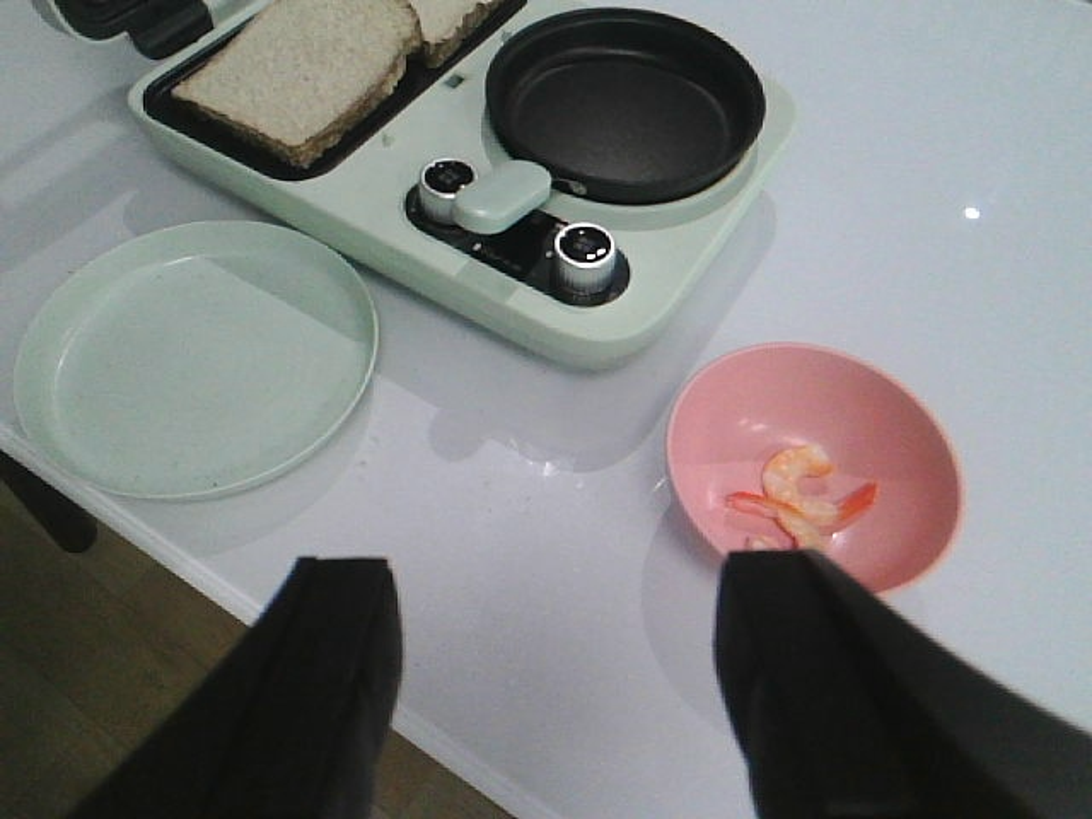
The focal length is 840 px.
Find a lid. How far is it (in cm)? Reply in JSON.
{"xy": [161, 26], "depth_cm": 51.5}
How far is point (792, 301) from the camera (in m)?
0.513
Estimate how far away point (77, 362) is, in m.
0.458
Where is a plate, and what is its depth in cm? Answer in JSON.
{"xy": [198, 359], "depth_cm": 46.3}
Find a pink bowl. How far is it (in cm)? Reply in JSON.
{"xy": [763, 400], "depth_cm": 43.1}
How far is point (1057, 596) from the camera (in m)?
0.412
